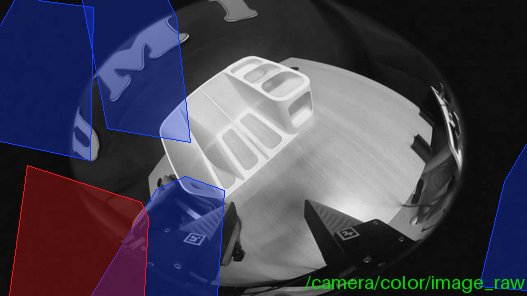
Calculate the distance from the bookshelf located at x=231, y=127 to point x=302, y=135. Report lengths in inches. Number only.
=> 9.1
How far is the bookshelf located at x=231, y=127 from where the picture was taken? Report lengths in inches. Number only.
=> 16.6
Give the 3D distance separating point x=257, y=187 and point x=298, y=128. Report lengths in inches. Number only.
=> 7.4
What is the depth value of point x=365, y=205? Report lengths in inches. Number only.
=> 7.7
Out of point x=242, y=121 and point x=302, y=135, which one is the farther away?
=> point x=242, y=121
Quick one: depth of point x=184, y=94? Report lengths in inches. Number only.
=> 16.0
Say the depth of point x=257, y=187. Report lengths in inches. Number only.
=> 12.0
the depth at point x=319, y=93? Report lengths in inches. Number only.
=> 14.4
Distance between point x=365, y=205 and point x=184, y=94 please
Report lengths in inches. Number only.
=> 27.0
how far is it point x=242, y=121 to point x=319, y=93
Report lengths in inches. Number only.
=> 10.8
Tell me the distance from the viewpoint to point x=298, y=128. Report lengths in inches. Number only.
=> 12.1
